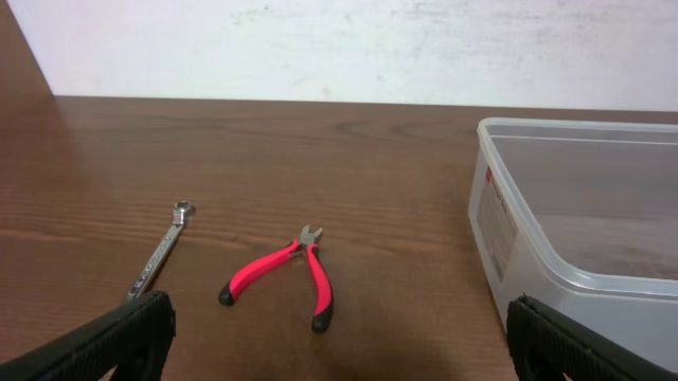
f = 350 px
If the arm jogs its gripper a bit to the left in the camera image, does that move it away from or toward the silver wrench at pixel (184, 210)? Toward
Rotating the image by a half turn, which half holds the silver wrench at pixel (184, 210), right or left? Right
